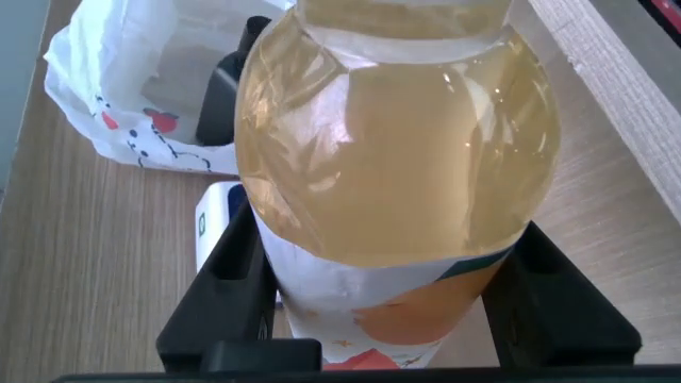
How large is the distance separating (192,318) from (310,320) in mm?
32

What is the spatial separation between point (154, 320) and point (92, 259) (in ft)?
0.203

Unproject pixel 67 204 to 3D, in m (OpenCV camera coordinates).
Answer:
(-0.196, 0.009, 0.254)

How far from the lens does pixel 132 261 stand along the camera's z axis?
255mm

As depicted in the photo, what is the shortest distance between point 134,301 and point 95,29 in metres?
0.200

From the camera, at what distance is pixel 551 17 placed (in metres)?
0.252

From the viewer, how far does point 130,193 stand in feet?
0.911

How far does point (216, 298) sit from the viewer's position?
0.248 feet

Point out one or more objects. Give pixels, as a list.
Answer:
- bottle (396, 160)
- scanner (221, 218)

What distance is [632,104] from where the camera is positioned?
204mm

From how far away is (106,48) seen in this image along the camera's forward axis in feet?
0.813

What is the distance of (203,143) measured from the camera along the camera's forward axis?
32.4 cm

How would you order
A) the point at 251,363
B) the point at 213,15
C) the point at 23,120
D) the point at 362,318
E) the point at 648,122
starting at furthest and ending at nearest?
the point at 213,15 > the point at 23,120 > the point at 648,122 > the point at 362,318 > the point at 251,363

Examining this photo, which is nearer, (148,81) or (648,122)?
(648,122)

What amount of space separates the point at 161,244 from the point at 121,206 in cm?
4.2

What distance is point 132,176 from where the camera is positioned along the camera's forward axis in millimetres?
285

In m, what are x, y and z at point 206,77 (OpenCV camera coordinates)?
(-0.136, -0.121, 0.365)

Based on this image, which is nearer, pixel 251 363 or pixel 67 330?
pixel 251 363
